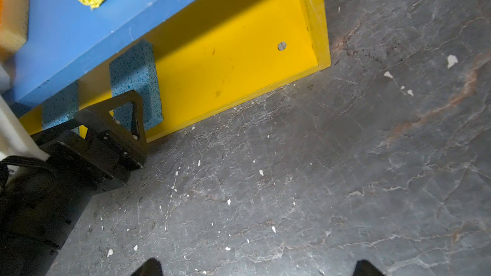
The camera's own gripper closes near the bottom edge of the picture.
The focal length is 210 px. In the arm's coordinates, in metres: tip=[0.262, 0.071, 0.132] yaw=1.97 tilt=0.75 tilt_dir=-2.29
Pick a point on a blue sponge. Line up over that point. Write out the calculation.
Blue sponge: at (132, 66)
Where the gripper would land: (309, 228)
Error right in the image ≈ -0.232 m
Error up in the image ≈ 0.192 m
Image right, in the arm's axes = (cos(yaw), sin(yaw)) = (cos(1.97), sin(1.97)) = (-0.389, 0.921)
Image up, in the arm's axes = (-sin(yaw), cos(yaw)) = (-0.921, -0.389)
Move = error right × image right + error up × image up = -0.232 × (-0.389, 0.921) + 0.192 × (-0.921, -0.389) = (-0.087, -0.288) m
New position = tip + move = (0.262, 0.071) + (-0.087, -0.288) = (0.175, -0.217) m
Length of the move = √((-0.087)² + (-0.288)²) = 0.301 m
Lined up to begin with (within 0.02 m)? 0.301 ≥ 0.02, so no
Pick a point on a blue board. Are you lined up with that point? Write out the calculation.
Blue board: at (75, 36)
Where the gripper would land: (309, 228)
Error right in the image ≈ -0.131 m
Error up in the image ≈ 0.130 m
Image right, in the arm's axes = (cos(yaw), sin(yaw)) = (cos(1.97), sin(1.97)) = (-0.389, 0.921)
Image up, in the arm's axes = (-sin(yaw), cos(yaw)) = (-0.921, -0.389)
Move = error right × image right + error up × image up = -0.131 × (-0.389, 0.921) + 0.130 × (-0.921, -0.389) = (-0.069, -0.171) m
New position = tip + move = (0.262, 0.071) + (-0.069, -0.171) = (0.193, -0.100) m
Length of the move = √((-0.069)² + (-0.171)²) = 0.184 m
Lined up (within 0.02 m)? 0.184 ≥ 0.02, so no
